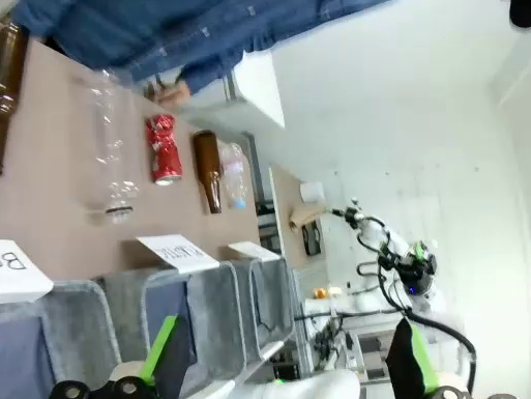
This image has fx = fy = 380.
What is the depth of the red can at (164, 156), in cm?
72.7
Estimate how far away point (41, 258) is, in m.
0.419
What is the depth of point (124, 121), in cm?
61.8
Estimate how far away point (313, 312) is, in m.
2.057
